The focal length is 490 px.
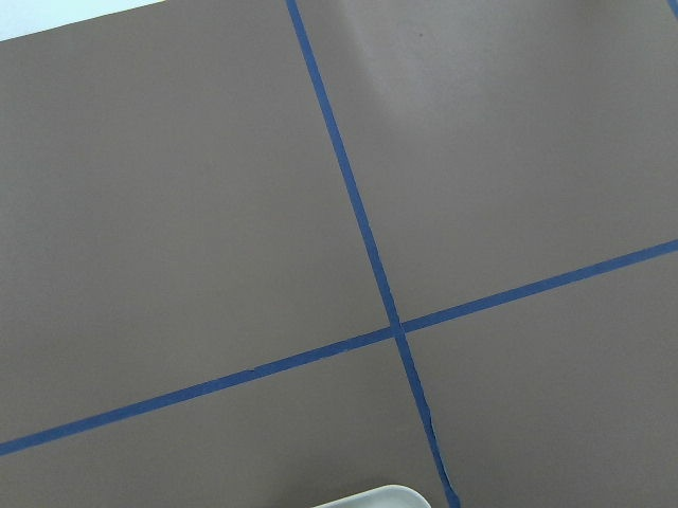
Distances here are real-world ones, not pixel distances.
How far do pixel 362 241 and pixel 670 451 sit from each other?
12.63 inches

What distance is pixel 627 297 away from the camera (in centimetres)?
45.1

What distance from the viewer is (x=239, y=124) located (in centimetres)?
48.8

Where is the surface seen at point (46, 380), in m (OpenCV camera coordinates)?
(-0.256, 0.108, 0.428)

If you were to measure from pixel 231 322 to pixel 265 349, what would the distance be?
4.0 centimetres

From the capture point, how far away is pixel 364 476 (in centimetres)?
41.3

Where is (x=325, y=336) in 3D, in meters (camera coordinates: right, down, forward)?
(-0.012, 0.071, 0.440)

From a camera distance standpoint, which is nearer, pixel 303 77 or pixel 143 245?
pixel 143 245

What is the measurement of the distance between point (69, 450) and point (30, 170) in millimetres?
264

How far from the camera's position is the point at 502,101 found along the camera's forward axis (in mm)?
497

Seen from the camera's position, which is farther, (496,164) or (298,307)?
(496,164)

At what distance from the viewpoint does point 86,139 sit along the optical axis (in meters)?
0.483

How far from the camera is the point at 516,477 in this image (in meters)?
0.414

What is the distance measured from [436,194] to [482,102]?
0.111 m

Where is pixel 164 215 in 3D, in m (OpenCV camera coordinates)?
(-0.165, -0.039, 0.465)

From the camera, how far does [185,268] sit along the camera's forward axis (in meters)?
0.453

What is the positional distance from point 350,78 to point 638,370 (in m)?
0.386

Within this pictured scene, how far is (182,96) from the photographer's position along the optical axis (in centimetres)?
49.5

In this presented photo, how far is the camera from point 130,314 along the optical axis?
44.3 cm

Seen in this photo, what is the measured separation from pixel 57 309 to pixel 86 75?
0.239m

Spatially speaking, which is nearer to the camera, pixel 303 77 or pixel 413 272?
pixel 413 272
